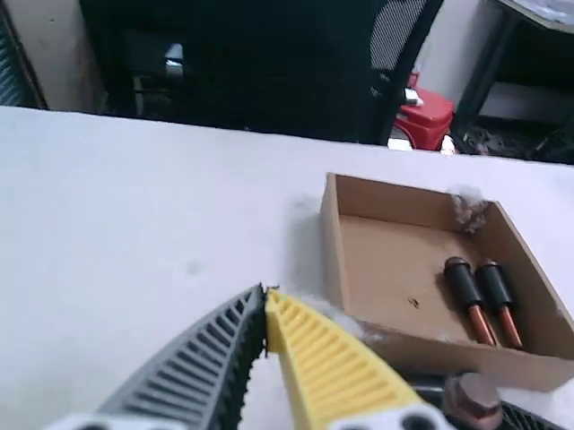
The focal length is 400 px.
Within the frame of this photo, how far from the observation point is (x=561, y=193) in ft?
1.909

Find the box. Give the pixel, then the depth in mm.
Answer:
(404, 260), 351 mm

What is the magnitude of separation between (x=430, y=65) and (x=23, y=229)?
1.895 m

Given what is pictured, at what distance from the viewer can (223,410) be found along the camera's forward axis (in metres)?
0.084

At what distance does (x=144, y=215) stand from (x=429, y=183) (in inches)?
13.15

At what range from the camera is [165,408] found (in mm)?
79

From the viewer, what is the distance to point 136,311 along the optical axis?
24.5 centimetres

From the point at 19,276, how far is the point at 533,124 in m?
2.317

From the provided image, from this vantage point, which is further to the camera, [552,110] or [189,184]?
[552,110]

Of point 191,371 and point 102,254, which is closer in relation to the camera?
point 191,371

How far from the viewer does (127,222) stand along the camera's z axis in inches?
11.58

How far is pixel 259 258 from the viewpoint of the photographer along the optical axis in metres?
0.308

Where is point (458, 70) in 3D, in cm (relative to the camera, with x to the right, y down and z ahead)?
(77.4, -65.5, 185.0)

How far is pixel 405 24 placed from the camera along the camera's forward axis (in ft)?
2.203

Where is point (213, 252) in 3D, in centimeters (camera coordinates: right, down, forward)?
(-5.5, 2.8, 29.9)

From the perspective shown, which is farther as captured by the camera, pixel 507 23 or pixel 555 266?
pixel 507 23

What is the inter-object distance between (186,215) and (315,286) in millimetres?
114

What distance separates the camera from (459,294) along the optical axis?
1.054 ft
